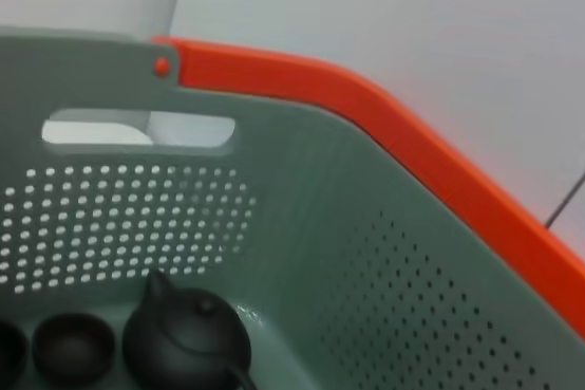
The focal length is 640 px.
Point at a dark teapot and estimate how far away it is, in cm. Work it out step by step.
Location: (187, 353)
Endpoints: (130, 319), (247, 373)
Span in pixels = √((247 − 130)² + (373 − 319)²) = 129 px
Real span ≈ 8.0 cm
Distance = focal length × real span / span in pixels = 640 × 8.0 / 129 = 39.7 cm
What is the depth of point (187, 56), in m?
0.333
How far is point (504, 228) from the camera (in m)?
0.315
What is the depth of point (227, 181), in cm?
39.9
